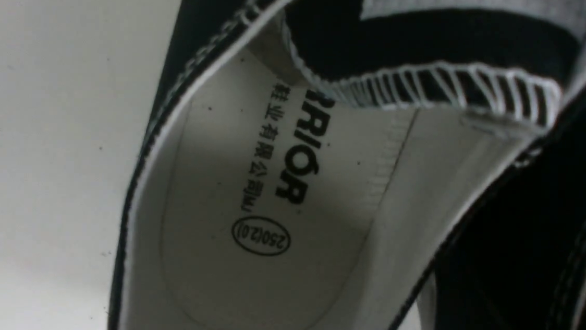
1. How much distance separates the camera from the surface at 575,14? A rough figure will do. Write numbers in words.
Six centimetres.
2. Can you see whether the surface at 220,44 or the surface at 234,303 is farther from the camera?
The surface at 234,303.
3. Does the surface at 395,76 or the surface at 296,178 sit farther from the camera?
The surface at 296,178.
4. For this photo, is the surface at 24,132 or the surface at 393,83 closer to the camera?
The surface at 393,83.
